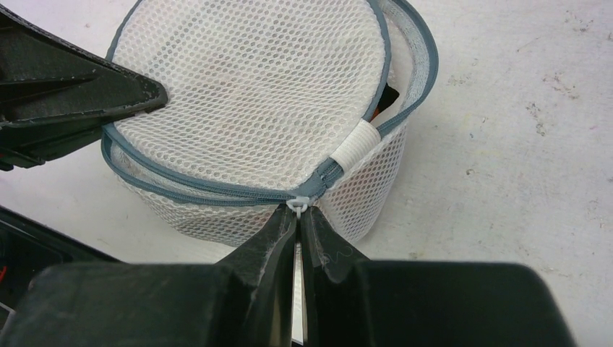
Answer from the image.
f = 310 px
Let me know the depth of the spot at (134, 69). A rough figure will do.
Depth: 18 centimeters.

Any idea how far the spot at (134, 69) is from the spot at (90, 121)? A rough figure will do.
About 4 centimeters apart.

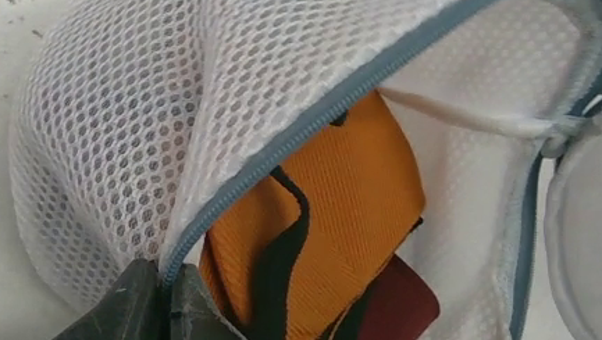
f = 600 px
Let me know the depth of the spot at (495, 197). A rough figure will do.
Depth: 23 centimeters.

Any idea how far the spot at (321, 90) is from the spot at (495, 197)? A rough figure will do.
About 12 centimeters apart.

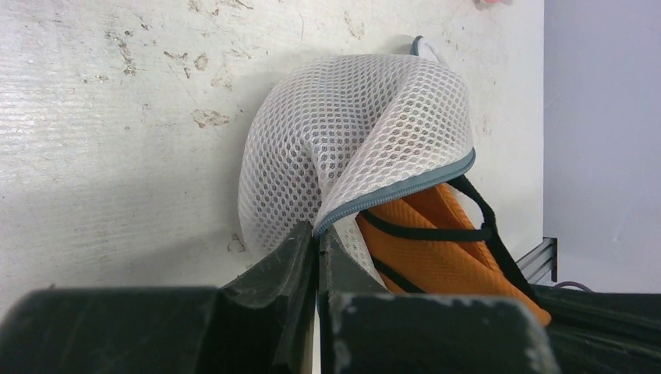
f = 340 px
Let me know the depth of the spot at (365, 206). A rough figure will do.
Depth: 13 centimeters.

Any idea how far the spot at (384, 247) is from the spot at (578, 344)? A rough figure will do.
About 8 centimeters apart.

